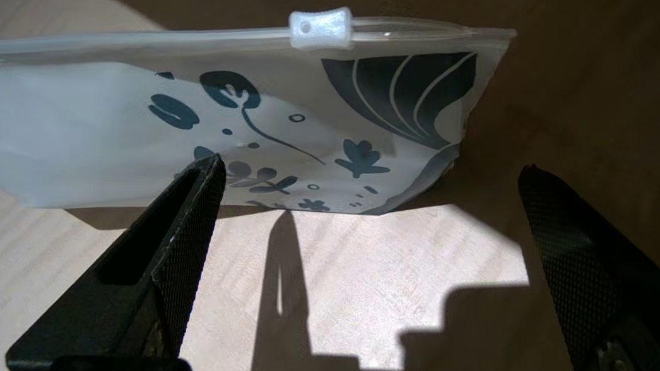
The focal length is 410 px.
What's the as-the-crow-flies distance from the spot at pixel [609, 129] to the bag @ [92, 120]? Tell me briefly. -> 18.1 cm or so.
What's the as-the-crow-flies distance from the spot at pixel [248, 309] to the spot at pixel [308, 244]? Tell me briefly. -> 3.5 cm or so.
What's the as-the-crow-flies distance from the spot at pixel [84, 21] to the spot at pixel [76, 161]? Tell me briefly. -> 17.0 cm or so.
